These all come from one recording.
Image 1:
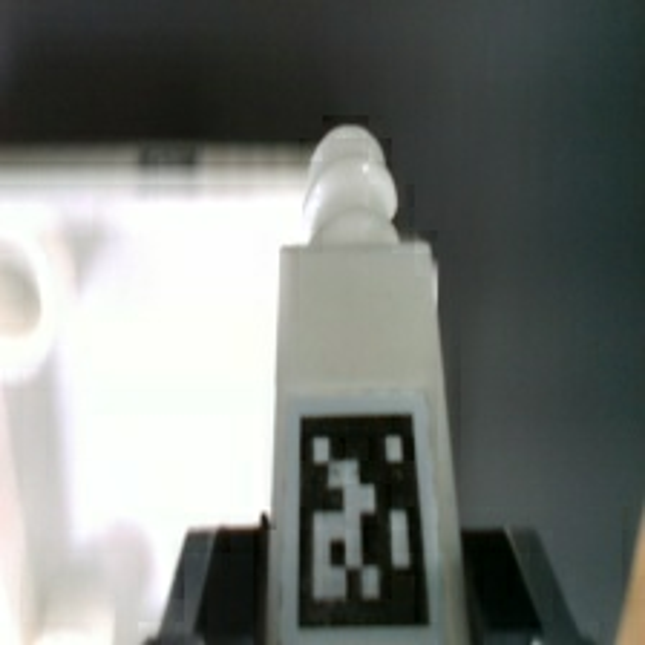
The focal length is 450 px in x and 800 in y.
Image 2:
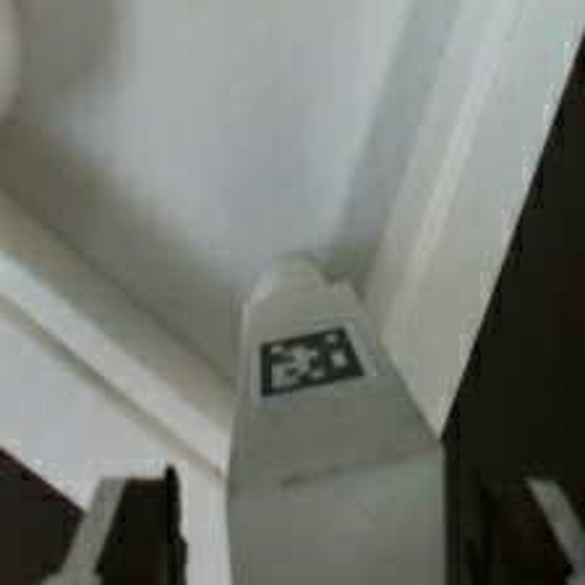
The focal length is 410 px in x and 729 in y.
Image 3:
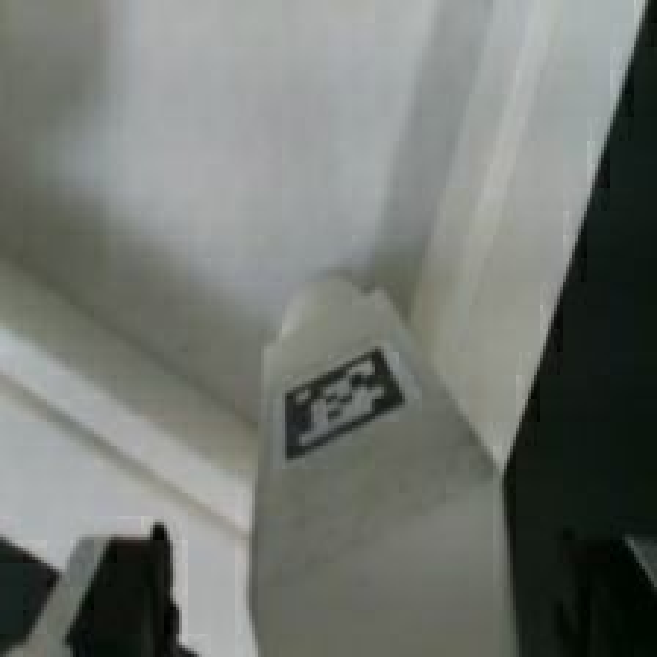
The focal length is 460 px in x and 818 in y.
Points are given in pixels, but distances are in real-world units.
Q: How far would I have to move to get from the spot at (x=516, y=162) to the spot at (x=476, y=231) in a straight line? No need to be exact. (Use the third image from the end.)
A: The distance separating the spot at (x=516, y=162) and the spot at (x=476, y=231) is roughly 1 inch.
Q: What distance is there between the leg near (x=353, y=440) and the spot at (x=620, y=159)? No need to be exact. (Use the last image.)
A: In the real scene, the leg near (x=353, y=440) and the spot at (x=620, y=159) are separated by 5 inches, point to point.
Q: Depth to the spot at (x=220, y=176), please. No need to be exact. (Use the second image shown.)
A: The spot at (x=220, y=176) appears at a camera distance of 6 inches.
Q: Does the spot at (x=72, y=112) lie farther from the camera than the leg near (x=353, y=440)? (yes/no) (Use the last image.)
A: Yes.
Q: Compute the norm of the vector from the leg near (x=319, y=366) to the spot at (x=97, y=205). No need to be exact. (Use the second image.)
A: The direct distance between the leg near (x=319, y=366) and the spot at (x=97, y=205) works out to 4 inches.
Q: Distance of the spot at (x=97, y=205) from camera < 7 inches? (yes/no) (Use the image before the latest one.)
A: Yes.
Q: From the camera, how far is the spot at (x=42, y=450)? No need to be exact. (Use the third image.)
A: The camera depth at the spot at (x=42, y=450) is 5 inches.
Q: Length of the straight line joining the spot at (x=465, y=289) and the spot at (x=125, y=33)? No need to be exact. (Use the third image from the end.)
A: The 3D distance between the spot at (x=465, y=289) and the spot at (x=125, y=33) comes to 6 inches.
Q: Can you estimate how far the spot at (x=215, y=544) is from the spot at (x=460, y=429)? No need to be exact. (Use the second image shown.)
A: Going straight from the spot at (x=460, y=429) to the spot at (x=215, y=544) covers 4 inches.
